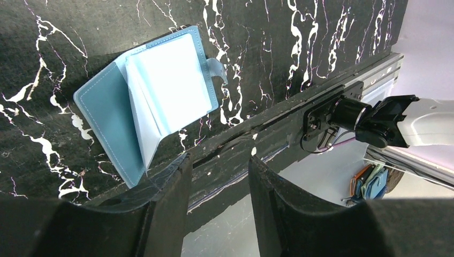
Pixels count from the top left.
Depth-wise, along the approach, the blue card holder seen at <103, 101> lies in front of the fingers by 5 centimeters.
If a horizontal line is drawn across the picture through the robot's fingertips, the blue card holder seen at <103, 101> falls above it.
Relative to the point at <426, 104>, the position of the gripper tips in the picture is lower.
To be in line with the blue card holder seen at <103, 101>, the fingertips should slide 9 centimeters left.
